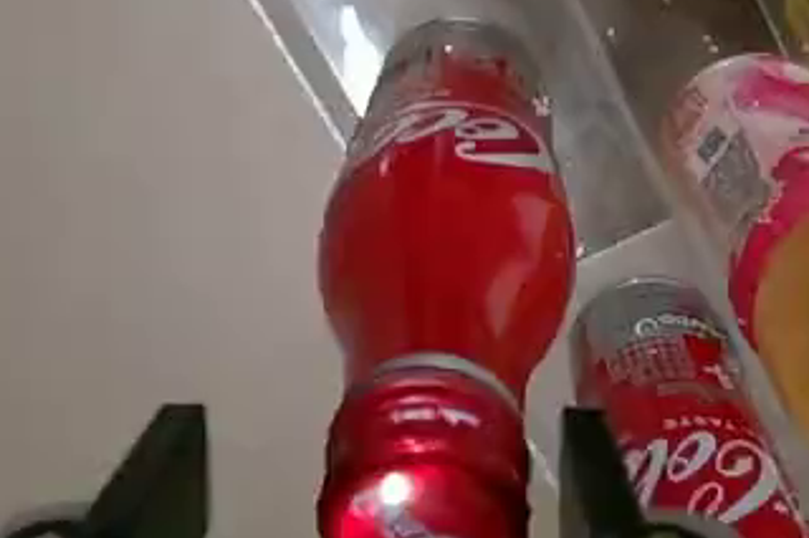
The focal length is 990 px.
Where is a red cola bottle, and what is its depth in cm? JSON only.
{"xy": [448, 241], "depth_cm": 16.9}
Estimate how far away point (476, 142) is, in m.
0.19
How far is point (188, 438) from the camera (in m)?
0.14
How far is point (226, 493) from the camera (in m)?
0.53
